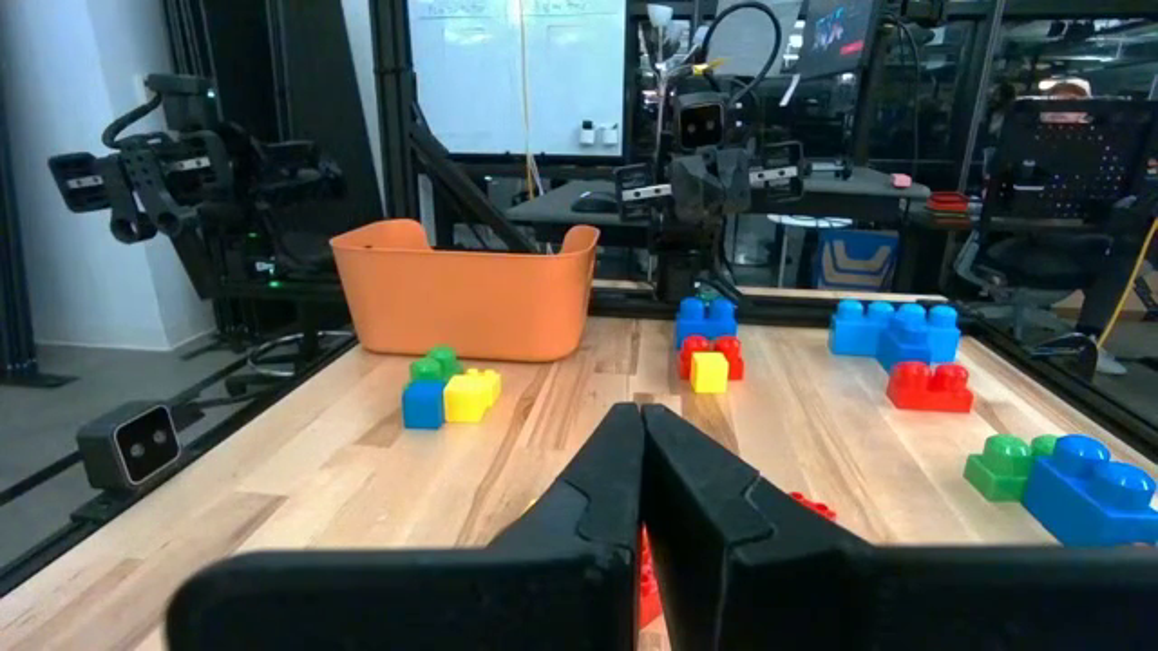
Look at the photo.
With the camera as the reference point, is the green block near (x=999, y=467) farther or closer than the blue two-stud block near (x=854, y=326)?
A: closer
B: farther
A
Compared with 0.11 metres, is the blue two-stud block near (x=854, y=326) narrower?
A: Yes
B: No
A
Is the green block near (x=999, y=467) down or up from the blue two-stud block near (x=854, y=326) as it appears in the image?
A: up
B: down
B
